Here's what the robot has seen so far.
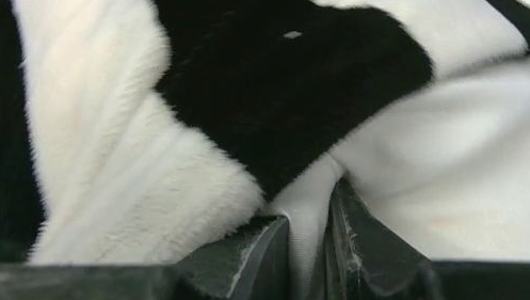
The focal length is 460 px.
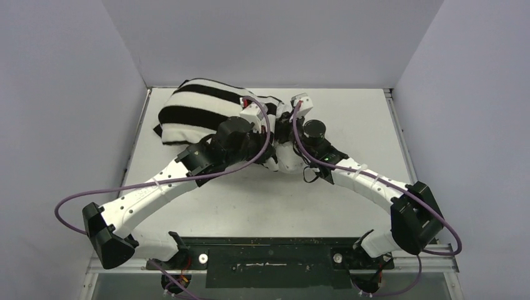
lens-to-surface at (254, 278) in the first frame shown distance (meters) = 0.072
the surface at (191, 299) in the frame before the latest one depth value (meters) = 0.042
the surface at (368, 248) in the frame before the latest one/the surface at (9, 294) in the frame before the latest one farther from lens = surface at (368, 248) in the frame before the latest one
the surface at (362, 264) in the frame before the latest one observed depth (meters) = 0.078
